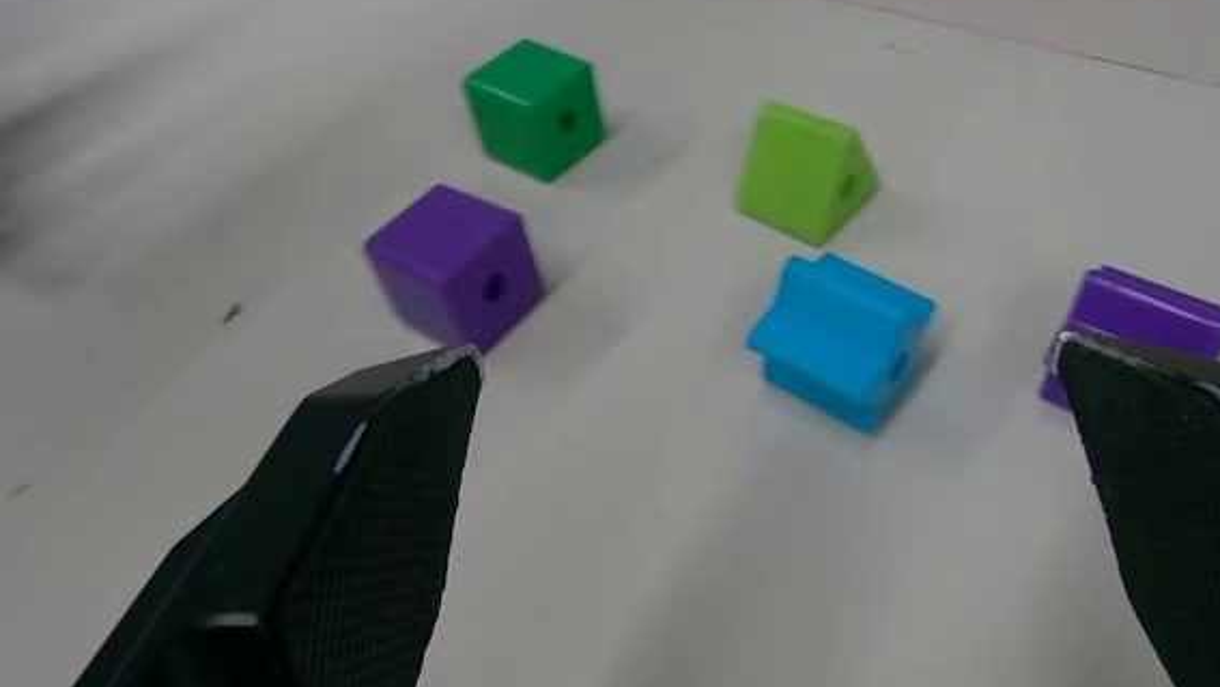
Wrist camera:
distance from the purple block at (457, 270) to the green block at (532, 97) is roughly 7.0 cm
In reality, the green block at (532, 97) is 4.2 cm wide.
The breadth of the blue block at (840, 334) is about 3.5 cm.
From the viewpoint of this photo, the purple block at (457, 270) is 19.2 cm away.
